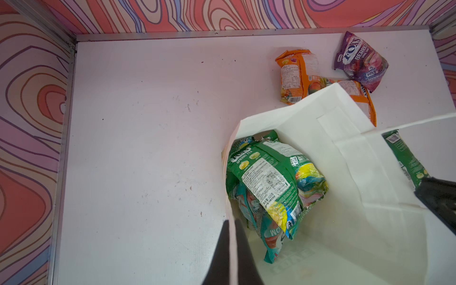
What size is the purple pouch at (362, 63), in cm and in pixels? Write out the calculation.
Real span ≈ 13.4 cm
Edge pixels: (341, 49), (382, 76)
Span in the image = sqrt((382 - 341)^2 + (76 - 49)^2) = 49 px
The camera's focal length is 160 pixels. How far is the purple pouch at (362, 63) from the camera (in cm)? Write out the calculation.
Depth = focal length * real span / span in the image = 160 * 13.4 / 49 = 43.8 cm
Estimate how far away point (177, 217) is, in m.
0.39
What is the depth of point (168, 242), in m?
0.38
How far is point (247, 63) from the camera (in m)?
0.47
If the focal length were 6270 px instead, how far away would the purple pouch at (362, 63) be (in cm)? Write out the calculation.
Depth = focal length * real span / span in the image = 6270 * 13.4 / 49 = 1714.7 cm
